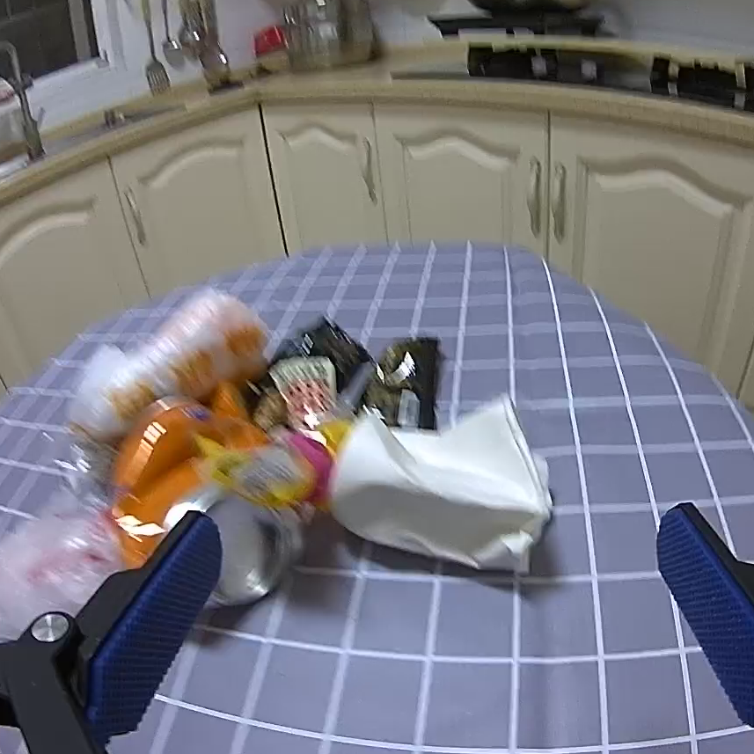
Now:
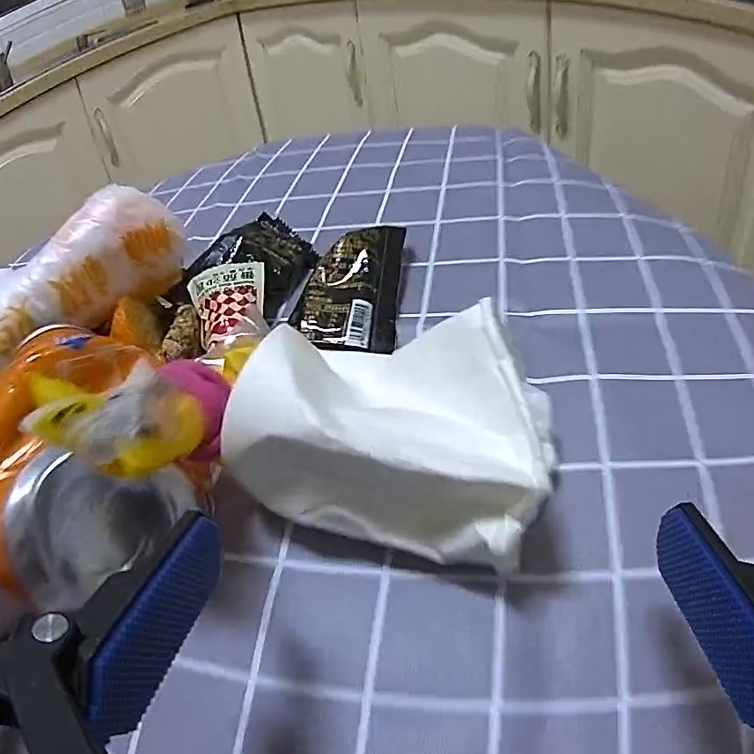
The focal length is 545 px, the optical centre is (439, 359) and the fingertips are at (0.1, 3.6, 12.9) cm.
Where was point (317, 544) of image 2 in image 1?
[388, 560]
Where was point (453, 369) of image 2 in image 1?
[484, 443]
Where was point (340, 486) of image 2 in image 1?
[412, 517]
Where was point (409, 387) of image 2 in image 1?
[454, 454]
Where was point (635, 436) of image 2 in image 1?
[609, 489]
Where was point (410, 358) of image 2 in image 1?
[455, 436]
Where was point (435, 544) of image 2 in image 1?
[474, 554]
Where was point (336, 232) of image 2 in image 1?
[382, 336]
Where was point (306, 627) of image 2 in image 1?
[382, 620]
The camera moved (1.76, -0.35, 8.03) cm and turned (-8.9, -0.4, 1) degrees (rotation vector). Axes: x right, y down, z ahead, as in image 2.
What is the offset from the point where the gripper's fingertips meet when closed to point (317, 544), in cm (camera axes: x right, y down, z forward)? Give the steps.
Match in image 1: (388, 560)
Lens distortion: small
Without the rotation = (388, 560) rotated by (8.9, 0.4, -1) degrees = (397, 469)
Parallax in x = 397 - 317 = 80 px
Pixels from centre = 397 - 439 = -42 px
Depth = (focal length * move right - pixels from centre * move ahead) / parallax = (545 * 1.76 - (-42) * 8.03) / 80 = (959.2 - (-337.26)) / 80 = 1296.46 / 80 = 16.2 cm
Right of the camera: about -3.9 cm
Down from the camera: about 5.8 cm
From the fingertips = (right, down, depth) - fingertips = (-3.9, 5.8, 16.2) - (0.1, 3.6, 12.9) = (-4.0, 2.2, 3.3) cm
Would the fingertips close on that exact spot? no
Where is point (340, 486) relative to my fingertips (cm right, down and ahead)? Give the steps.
Match in image 1: (412, 517)
Lens distortion: small
Without the rotation = (412, 517) rotated by (8.9, 0.4, -1) degrees = (419, 429)
Parallax in x = 419 - 340 = 79 px
Pixels from centre = 419 - 439 = -20 px
Depth = (focal length * move right - pixels from centre * move ahead) / parallax = (545 * 1.76 - (-20) * 8.03) / 79 = (959.2 - (-160.6)) / 79 = 1119.8 / 79 = 14.2 cm
Right of the camera: about -2.7 cm
Down from the camera: about 3.4 cm
From the fingertips = (right, down, depth) - fingertips = (-2.7, 3.4, 14.2) - (0.1, 3.6, 12.9) = (-2.8, -0.2, 1.3) cm
Would the fingertips close on that exact spot? maybe
